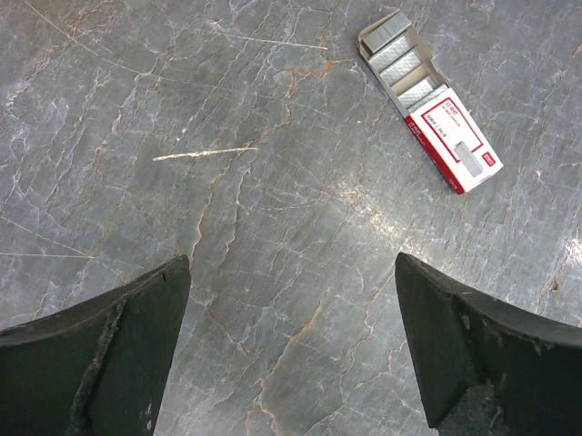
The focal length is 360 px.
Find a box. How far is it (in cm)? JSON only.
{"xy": [396, 54], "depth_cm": 26.0}
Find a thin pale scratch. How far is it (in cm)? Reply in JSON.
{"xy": [213, 152], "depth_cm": 24.2}
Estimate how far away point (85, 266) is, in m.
0.228
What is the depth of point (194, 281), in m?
0.238
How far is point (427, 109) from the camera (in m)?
0.252
